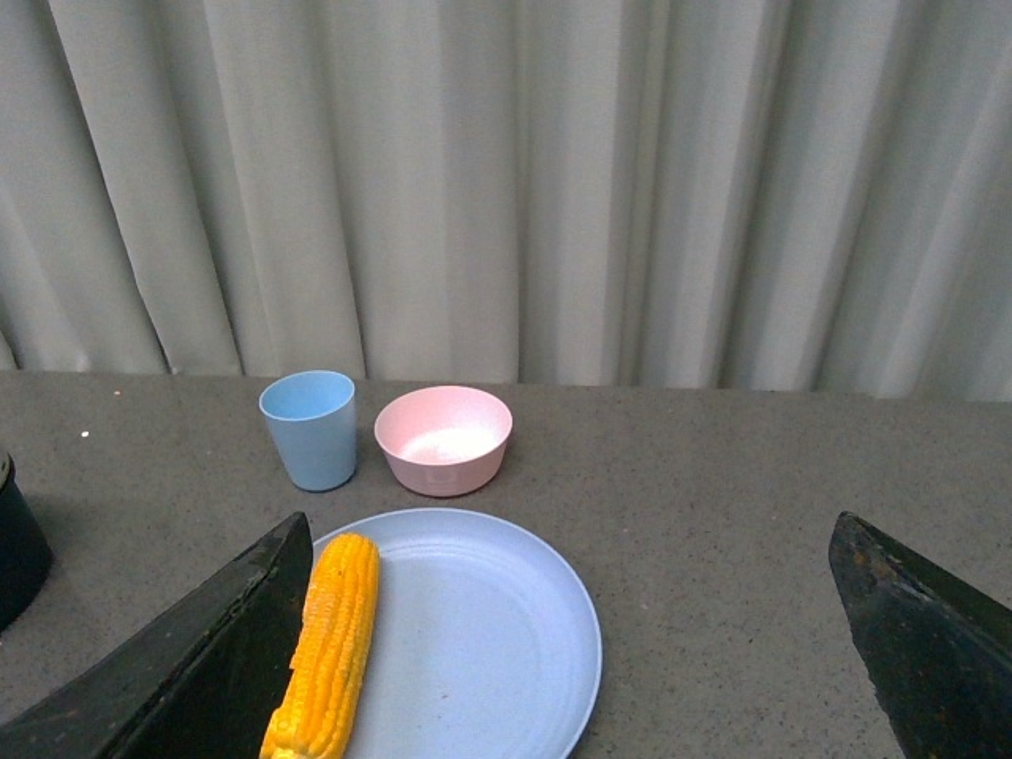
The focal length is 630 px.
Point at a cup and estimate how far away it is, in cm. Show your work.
Position in the image: (321, 451)
Edge pixels: (307, 372), (307, 490)
Size in pixels = 490 - 372 = 118 px
Real size: about 10.2 cm
Distance from the camera = focal length * real size / size in pixels = 630 * 10.2 / 118 = 54.5 cm
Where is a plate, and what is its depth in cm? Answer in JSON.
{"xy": [483, 671], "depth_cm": 38.3}
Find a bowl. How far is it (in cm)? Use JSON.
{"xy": [445, 434], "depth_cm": 59.6}
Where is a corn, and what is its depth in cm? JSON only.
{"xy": [310, 723], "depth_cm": 31.2}
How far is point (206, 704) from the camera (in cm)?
7.1
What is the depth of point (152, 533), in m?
0.496
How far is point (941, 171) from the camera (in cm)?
56.2
